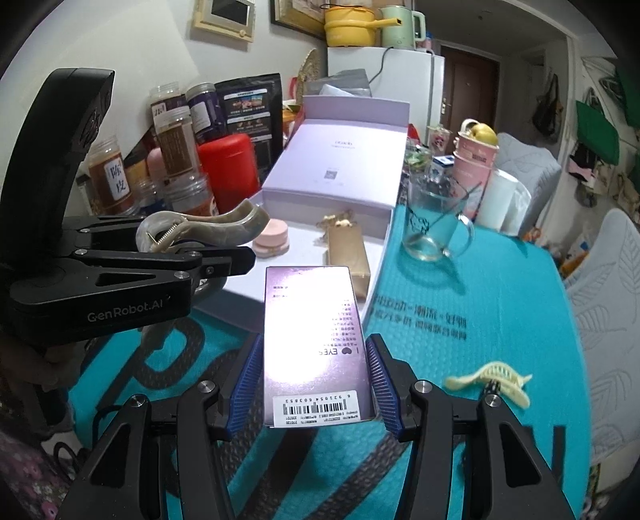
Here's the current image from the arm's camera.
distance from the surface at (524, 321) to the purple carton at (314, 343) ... 31.0 cm
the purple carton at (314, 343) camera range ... 11.2 cm
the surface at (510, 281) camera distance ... 29.0 cm
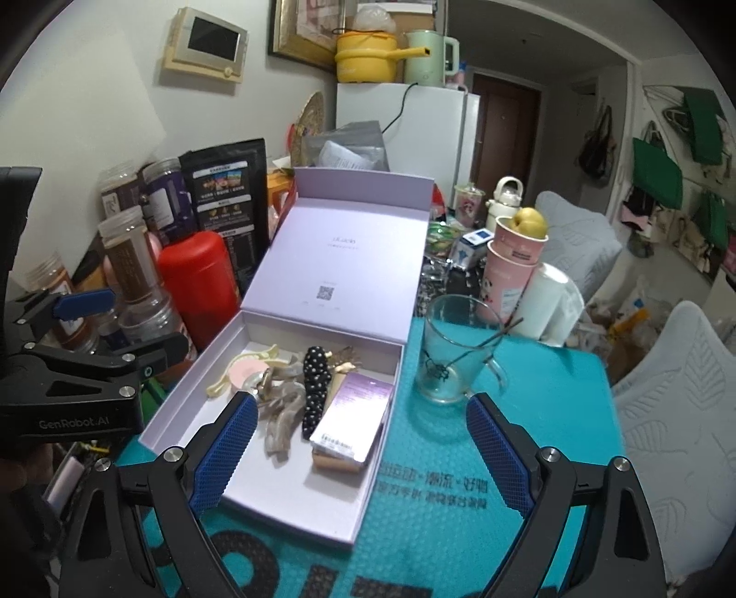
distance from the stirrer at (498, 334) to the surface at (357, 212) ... 27.5 cm
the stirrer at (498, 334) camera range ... 26.4 cm
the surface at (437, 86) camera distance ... 72.0 cm
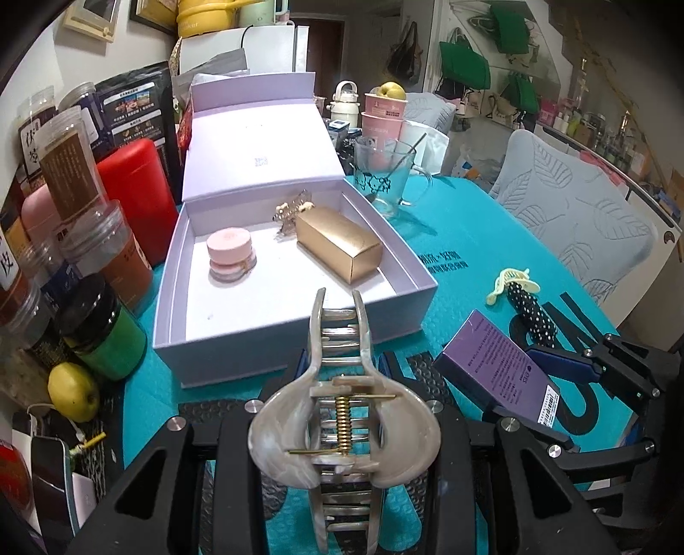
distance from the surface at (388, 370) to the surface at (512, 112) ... 269.1 cm
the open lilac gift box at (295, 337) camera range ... 17.9 cm
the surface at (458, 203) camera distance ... 43.6 cm
